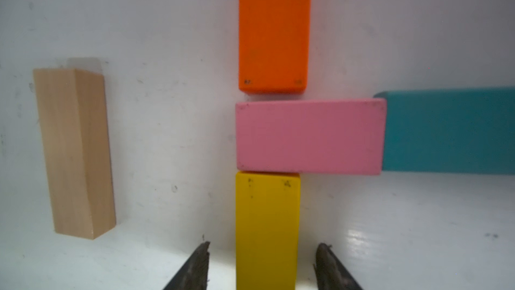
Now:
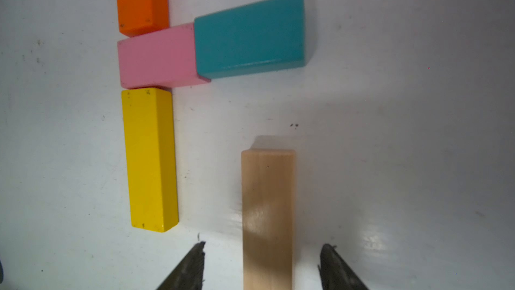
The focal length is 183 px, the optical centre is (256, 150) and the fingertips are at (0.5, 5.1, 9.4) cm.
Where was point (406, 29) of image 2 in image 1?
out of view
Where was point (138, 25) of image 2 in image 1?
[277, 86]
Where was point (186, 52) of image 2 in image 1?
[365, 139]
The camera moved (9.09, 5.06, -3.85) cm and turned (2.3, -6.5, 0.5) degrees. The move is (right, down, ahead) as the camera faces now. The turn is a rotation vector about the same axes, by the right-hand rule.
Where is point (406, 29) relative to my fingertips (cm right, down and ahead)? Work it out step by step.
Match in image 1: out of view, so can't triangulate
Depth ≈ 8.5 cm
Right of the camera ≈ 7.0 cm
Down from the camera ≈ -5.3 cm
Offset = (right, down, depth) - fingertips = (7.0, -5.3, 8.5) - (0.5, 5.1, 9.4) = (6.5, -10.4, -0.9) cm
Would the fingertips close on that exact spot? no
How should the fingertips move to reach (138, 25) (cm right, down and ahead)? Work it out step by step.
Match in image 1: (277, 86)
Lens distortion: small
Corrected for the turn = (277, 86) rotated by (-2.3, 6.5, -0.5) degrees = (297, 93)
Disparity in x = 297 - 138 = 159 px
Pixels from centre = 297 - 256 = 41 px
Depth = (focal length × move right - pixels from centre × move ahead) / disparity = (183 × 9.09 - 41 × (-3.85)) / 159 = (1663.47 - (-157.85)) / 159 = 1821.32 / 159 = 11.5 cm
Right of the camera ≈ -7.5 cm
Down from the camera ≈ -7.4 cm
Offset = (right, down, depth) - fingertips = (-7.5, -7.4, 11.5) - (0.5, 5.1, 9.4) = (-8.0, -12.5, 2.1) cm
Would the fingertips close on that exact spot? no
